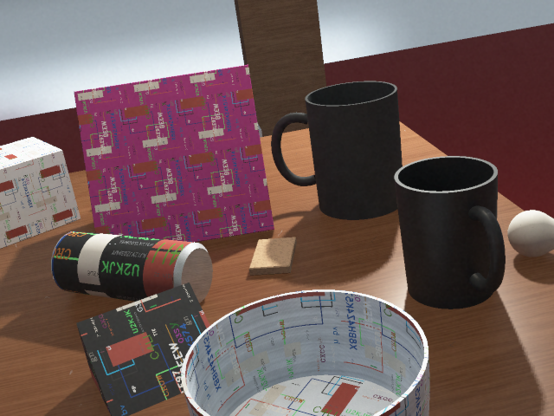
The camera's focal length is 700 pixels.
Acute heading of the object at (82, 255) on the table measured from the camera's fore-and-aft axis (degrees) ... 61
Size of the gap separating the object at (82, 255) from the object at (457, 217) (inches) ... 6.1
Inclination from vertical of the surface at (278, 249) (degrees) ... 90
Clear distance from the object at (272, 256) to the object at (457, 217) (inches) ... 4.0
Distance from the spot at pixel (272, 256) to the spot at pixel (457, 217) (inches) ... 7.4
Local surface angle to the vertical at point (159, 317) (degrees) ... 53
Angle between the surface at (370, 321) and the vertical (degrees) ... 2
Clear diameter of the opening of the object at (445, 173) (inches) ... 2.6
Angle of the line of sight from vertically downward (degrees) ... 67
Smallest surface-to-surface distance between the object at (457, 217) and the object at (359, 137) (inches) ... 4.5
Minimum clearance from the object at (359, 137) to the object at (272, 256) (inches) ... 2.4
